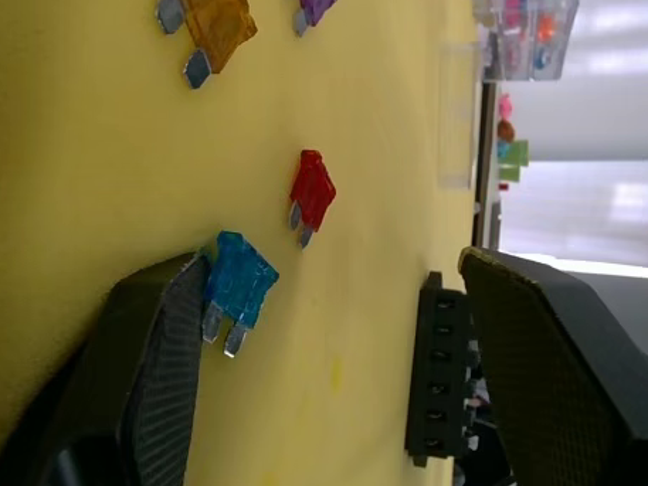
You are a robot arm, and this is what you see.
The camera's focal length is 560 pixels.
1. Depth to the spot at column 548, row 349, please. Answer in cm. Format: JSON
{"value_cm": 7.0}
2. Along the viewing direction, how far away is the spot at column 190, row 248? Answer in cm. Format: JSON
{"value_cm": 9.2}
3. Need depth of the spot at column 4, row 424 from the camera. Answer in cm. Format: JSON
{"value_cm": 5.9}
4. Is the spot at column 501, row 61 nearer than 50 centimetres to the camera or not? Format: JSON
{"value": false}
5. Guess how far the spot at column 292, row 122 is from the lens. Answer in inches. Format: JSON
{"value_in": 4.9}
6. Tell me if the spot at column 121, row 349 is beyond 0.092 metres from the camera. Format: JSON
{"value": false}
